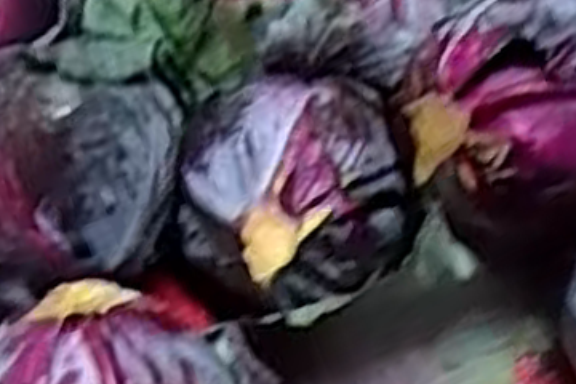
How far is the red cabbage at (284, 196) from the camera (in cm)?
61.4
